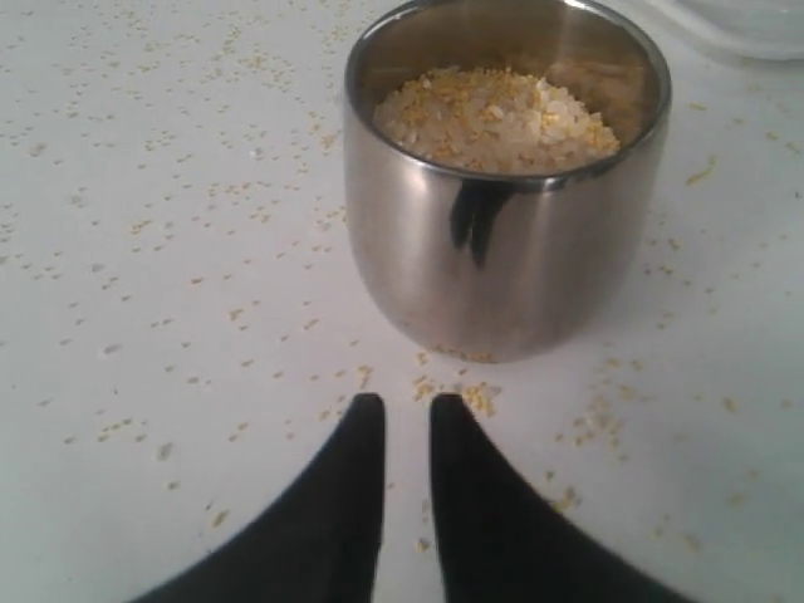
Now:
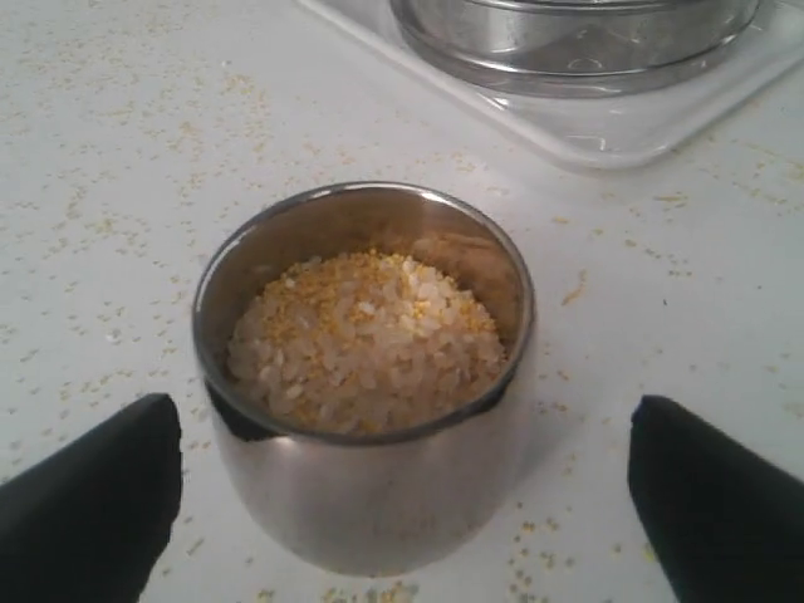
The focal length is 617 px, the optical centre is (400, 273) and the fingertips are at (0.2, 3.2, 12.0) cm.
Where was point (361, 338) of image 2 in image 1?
[488, 133]
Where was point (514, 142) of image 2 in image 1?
[662, 27]
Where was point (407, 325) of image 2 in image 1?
[533, 131]
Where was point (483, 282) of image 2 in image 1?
[613, 109]
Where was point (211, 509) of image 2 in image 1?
[329, 295]
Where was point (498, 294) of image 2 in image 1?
[626, 122]
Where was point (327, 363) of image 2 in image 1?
[454, 147]
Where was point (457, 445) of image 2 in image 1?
[565, 212]
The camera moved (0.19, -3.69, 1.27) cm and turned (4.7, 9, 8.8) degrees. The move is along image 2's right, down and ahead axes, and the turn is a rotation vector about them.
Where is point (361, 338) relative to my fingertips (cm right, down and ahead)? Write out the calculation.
In image 1: (488, 133)
Lens distortion: small
Corrected for the turn = (488, 133) rotated by (-4.7, -9, -8.8) degrees = (372, 182)
Shift in y = 182 - 338 = -156 px
Pixels from centre = 182 - 273 = -91 px
Depth = (focal length * move down - pixels from centre * move ahead) / shift = (617 * (-3.69) - (-91) * 1.27) / (-156) = (-2276.73 - (-115.57)) / (-156) = -2161.16 / (-156) = 13.9 cm
Right of the camera = (x - centre x) * depth / focal length = (361 - 400) * 13.9 / 617 = -0.9 cm
Down from the camera = (y - centre y) * depth / focal length = (338 - 273) * 13.9 / 617 = 1.5 cm
From the fingertips = (right, down, depth) - fingertips = (-0.9, 1.5, 13.9) - (0.2, 3.2, 12.0) = (-1.1, -1.7, 1.9) cm
Between the fingers? no
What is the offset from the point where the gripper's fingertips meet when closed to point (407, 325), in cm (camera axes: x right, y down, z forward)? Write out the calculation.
In image 1: (533, 131)
Lens distortion: small
Corrected for the turn = (533, 131) rotated by (-4.7, -9, -8.8) degrees = (415, 175)
Shift in y = 175 - 325 = -150 px
Pixels from centre = 175 - 273 = -98 px
Depth = (focal length * move down - pixels from centre * move ahead) / shift = (617 * (-3.69) - (-98) * 1.27) / (-150) = (-2276.73 - (-124.46)) / (-150) = -2152.27 / (-150) = 14.3 cm
Right of the camera = (x - centre x) * depth / focal length = (407 - 400) * 14.3 / 617 = 0.2 cm
Down from the camera = (y - centre y) * depth / focal length = (325 - 273) * 14.3 / 617 = 1.2 cm
From the fingertips = (right, down, depth) - fingertips = (0.2, 1.2, 14.3) - (0.2, 3.2, 12.0) = (0.0, -2.0, 2.3) cm
Between the fingers? no
